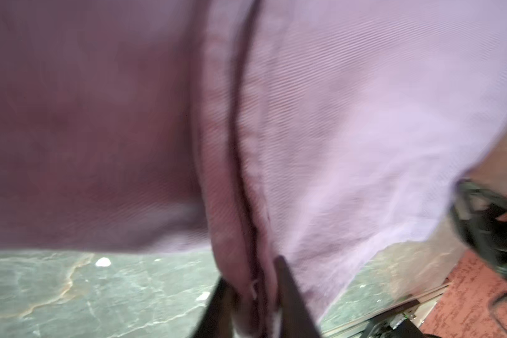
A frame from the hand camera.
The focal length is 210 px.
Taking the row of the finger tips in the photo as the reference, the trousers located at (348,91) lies above it.
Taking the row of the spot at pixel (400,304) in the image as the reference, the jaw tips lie above it.
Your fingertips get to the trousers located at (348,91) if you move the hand 0.046 m to the right, 0.063 m up and 0.045 m forward.
